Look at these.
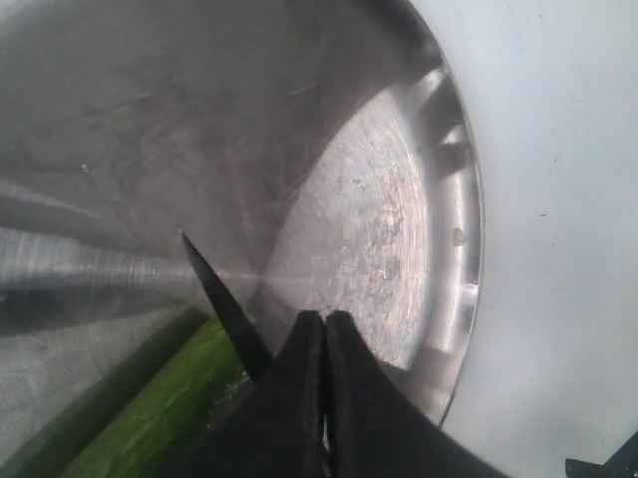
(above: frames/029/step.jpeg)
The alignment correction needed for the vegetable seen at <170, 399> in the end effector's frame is 5 cm to the left and 3 cm down.
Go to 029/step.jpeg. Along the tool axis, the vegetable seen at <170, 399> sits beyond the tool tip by 2 cm.
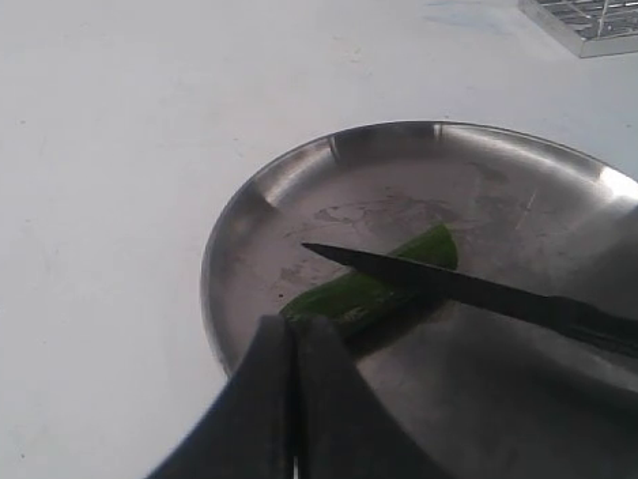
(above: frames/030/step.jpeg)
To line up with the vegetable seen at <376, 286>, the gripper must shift right.
